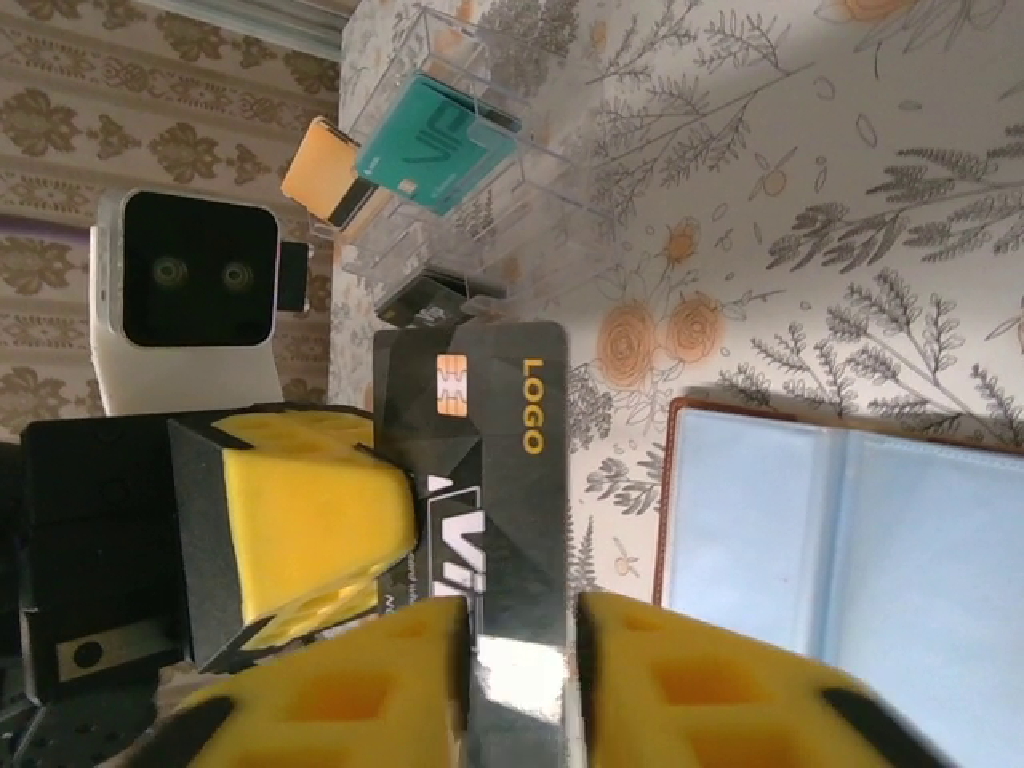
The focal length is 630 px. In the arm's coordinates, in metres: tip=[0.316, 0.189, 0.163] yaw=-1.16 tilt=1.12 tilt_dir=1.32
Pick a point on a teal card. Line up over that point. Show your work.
Teal card: at (440, 144)
Where the gripper would land: (968, 549)
Error right in the picture ≈ -0.176 m
Error up in the picture ≈ 0.182 m
Picture right, in the arm's axes = (cos(yaw), sin(yaw)) = (cos(-1.16), sin(-1.16)) = (0.399, -0.917)
Picture up, in the arm's axes = (-sin(yaw), cos(yaw)) = (0.917, 0.399)
Move = error right · picture right + error up · picture up = -0.176 · (0.399, -0.917) + 0.182 · (0.917, 0.399) = (0.097, 0.234) m
New position = tip + move = (0.316, 0.189) + (0.097, 0.234) = (0.413, 0.423) m
Length of the move = √(0.097² + 0.234²) = 0.253 m
Already lined up (within 0.02 m)? 0.253 ≥ 0.02, so no
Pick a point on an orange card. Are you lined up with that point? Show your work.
Orange card: at (320, 173)
Where the gripper would land: (968, 549)
Error right in the picture ≈ -0.281 m
Error up in the picture ≈ 0.206 m
Picture right, in the arm's axes = (cos(yaw), sin(yaw)) = (cos(-1.16), sin(-1.16)) = (0.399, -0.917)
Picture up, in the arm's axes = (-sin(yaw), cos(yaw)) = (0.917, 0.399)
Move = error right · picture right + error up · picture up = -0.281 · (0.399, -0.917) + 0.206 · (0.917, 0.399) = (0.077, 0.340) m
New position = tip + move = (0.316, 0.189) + (0.077, 0.340) = (0.393, 0.529) m
Length of the move = √(0.077² + 0.340²) = 0.349 m
Lined up (within 0.02 m)? 0.349 ≥ 0.02, so no
